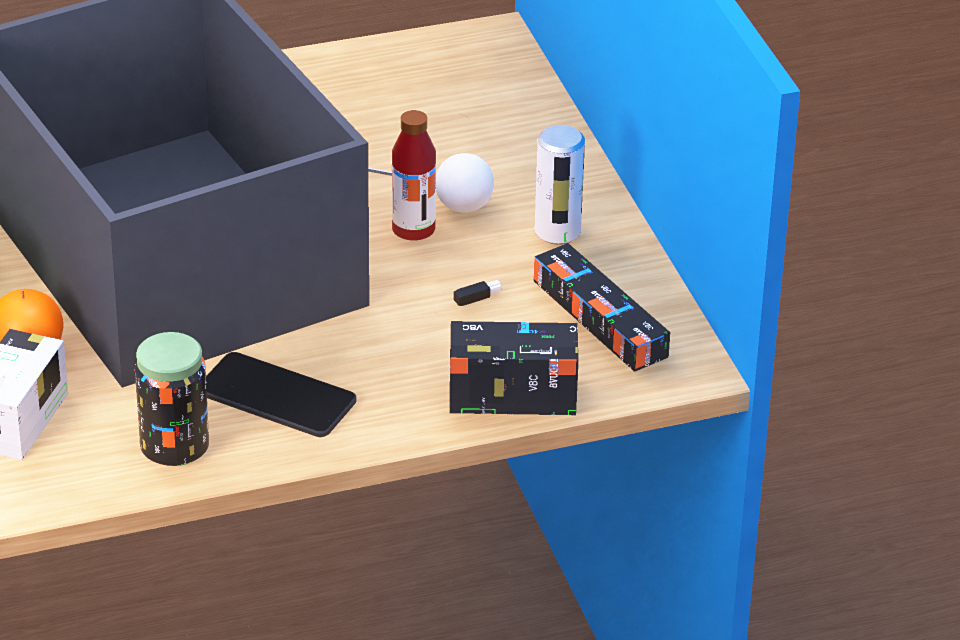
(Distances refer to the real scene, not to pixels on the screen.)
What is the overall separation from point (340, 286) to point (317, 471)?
10.50 inches

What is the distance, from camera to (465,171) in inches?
137.59

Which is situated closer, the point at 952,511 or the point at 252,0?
the point at 952,511

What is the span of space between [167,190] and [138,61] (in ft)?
0.501

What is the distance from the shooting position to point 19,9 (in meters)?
5.245

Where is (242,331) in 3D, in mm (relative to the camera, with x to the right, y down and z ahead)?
(-258, 12, 3323)

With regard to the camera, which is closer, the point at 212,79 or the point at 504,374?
the point at 504,374

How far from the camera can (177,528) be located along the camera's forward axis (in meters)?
4.212

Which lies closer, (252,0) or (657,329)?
(657,329)

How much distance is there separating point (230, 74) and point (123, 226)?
0.430m

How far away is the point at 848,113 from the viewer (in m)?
5.038

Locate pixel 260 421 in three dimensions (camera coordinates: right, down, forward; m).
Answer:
(-0.232, 0.107, 3.239)

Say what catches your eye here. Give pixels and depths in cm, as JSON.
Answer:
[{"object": "bottle", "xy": [413, 179], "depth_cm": 344.3}, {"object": "can", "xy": [559, 184], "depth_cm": 343.7}]

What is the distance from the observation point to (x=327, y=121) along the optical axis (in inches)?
130.64

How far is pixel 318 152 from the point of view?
127.84 inches

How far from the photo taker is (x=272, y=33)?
5.199 m

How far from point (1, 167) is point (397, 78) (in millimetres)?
557

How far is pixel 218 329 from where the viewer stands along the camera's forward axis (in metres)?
3.303
